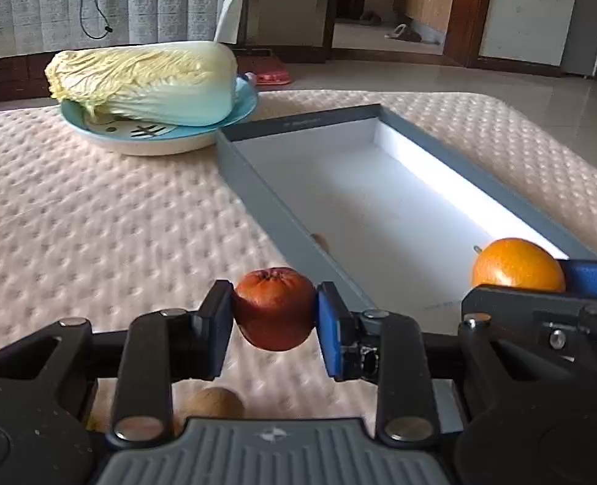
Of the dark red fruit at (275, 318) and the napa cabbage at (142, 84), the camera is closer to the dark red fruit.
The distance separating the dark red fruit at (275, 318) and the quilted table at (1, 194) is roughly 31.1 cm.
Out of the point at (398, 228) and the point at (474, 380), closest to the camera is the point at (474, 380).
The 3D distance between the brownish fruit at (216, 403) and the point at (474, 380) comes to 14.3 cm.
